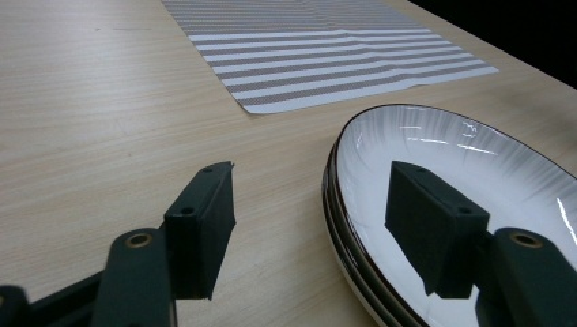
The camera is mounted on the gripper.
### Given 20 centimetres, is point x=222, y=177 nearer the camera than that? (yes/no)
yes

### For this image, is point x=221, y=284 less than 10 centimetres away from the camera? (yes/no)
no

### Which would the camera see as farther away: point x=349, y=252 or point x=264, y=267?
point x=264, y=267

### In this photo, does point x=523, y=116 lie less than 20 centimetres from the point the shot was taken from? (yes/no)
no

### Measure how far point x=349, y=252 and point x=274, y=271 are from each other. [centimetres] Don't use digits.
five centimetres

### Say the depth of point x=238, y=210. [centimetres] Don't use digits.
eighteen centimetres

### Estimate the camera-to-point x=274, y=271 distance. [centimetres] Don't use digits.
sixteen centimetres

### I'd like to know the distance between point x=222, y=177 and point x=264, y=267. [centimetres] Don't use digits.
nine centimetres

